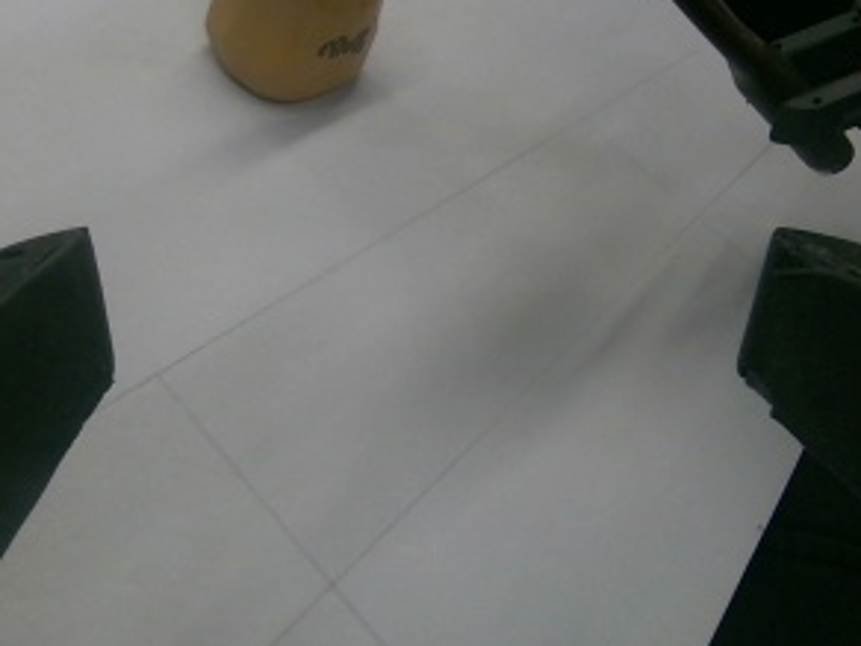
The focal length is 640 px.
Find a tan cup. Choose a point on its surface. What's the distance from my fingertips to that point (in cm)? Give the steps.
Where the fingertips would meet: pixel (414, 282), depth ~ 10.8 cm
Tan cup: pixel (296, 4), depth ~ 27.8 cm
Forward = object depth - fingertip depth = 27.8 - 10.8 = 17.0 cm
Right of the fingertips ~ -4.4 cm
Down from the fingertips ~ -12.9 cm
Distance = sqrt(forward**2 + right**2 + down**2) = sqrt(17.0**2 + (-4.4)**2 + (-12.9)**2) = 21.8 cm
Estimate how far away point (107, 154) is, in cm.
27.0
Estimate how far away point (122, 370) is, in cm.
22.0
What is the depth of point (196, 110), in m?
0.300
